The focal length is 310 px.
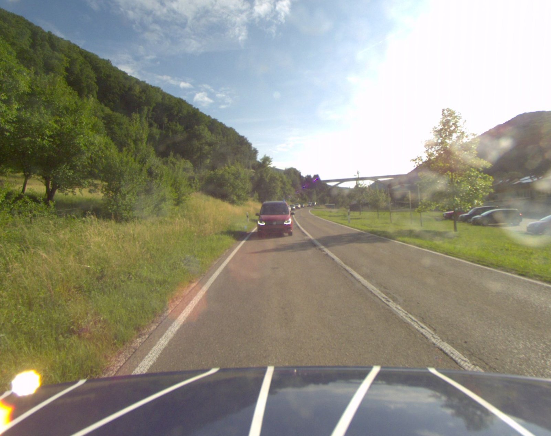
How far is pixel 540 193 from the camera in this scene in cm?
4918

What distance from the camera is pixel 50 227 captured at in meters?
9.80

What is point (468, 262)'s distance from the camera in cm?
826

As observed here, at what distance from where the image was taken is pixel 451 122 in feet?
66.8

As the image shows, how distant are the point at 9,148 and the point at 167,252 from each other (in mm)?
7992

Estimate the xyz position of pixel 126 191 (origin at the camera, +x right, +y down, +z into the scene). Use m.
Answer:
(-6.73, -1.21, 13.94)

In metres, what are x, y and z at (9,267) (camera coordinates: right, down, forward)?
(-5.32, 0.99, 6.21)

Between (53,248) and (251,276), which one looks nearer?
(251,276)

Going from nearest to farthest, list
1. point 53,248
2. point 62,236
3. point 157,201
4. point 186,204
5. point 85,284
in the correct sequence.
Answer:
point 85,284 < point 53,248 < point 62,236 < point 157,201 < point 186,204

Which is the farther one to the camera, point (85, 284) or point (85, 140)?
point (85, 140)

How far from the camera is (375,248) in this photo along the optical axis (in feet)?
36.6

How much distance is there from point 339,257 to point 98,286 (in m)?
6.45

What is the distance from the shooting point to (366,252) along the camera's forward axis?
34.1ft

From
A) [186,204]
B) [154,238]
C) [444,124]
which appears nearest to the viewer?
[154,238]

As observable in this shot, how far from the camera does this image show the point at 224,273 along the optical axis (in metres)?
7.72

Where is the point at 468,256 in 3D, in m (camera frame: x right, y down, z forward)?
(5.65, 1.12, 9.32)

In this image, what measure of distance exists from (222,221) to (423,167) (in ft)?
44.2

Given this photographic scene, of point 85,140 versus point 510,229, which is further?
point 510,229

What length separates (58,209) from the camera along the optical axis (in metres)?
15.1

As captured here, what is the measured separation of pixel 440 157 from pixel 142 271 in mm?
18619

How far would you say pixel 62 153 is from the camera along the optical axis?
1380 centimetres

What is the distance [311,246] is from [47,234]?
8.84 metres

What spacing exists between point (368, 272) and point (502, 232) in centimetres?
2133
